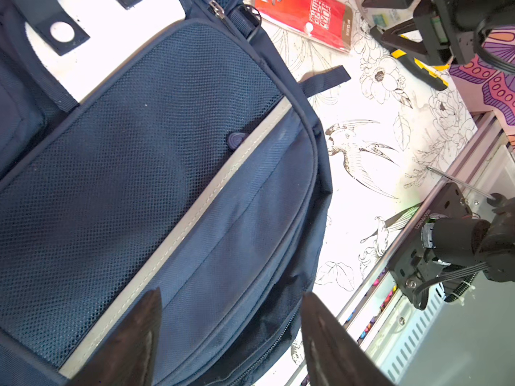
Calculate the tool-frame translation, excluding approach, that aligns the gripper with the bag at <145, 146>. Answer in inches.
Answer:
Left by 2.2 inches, up by 0.9 inches.
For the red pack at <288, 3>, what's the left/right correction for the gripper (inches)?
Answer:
Right by 3.4 inches.
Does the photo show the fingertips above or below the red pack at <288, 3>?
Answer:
Below.
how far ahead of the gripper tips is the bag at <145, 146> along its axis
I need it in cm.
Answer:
9.8 centimetres.
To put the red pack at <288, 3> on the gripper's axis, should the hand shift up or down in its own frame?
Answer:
Up.
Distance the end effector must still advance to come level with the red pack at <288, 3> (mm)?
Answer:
337 millimetres.
